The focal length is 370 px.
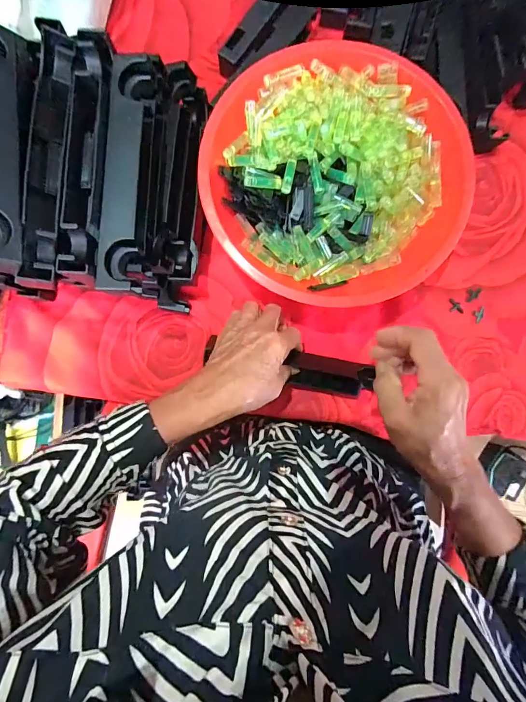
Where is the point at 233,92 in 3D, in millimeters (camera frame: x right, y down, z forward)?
(-27, -243, 352)

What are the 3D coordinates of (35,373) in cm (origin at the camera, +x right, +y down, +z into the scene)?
(-24.7, 2.4, 40.7)

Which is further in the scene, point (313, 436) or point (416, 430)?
point (313, 436)

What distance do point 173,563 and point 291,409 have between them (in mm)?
214

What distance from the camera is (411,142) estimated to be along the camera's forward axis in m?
0.368

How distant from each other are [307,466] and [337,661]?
18.5 cm

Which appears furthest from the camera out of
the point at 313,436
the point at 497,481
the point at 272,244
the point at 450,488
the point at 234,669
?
the point at 497,481

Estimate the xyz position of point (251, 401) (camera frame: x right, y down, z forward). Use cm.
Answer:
(-1.0, 4.3, 31.7)

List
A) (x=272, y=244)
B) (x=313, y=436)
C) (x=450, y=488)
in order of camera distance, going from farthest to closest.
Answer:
(x=313, y=436), (x=272, y=244), (x=450, y=488)

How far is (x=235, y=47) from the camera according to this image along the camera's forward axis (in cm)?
40.4

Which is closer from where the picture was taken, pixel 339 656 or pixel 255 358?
pixel 339 656

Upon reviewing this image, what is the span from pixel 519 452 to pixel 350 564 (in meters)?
0.676

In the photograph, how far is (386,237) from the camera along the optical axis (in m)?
0.380

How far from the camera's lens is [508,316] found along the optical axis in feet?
1.390

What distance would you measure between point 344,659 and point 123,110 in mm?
392

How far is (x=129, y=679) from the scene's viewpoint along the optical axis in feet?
0.544

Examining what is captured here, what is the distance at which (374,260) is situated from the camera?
0.386 metres

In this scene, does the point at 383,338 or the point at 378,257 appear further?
the point at 378,257

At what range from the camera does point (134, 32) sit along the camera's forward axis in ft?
1.429

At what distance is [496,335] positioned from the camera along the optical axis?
42.2 centimetres

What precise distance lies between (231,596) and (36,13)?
0.523 meters

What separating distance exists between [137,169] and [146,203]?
0.085 feet

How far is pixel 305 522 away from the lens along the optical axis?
26.8 centimetres
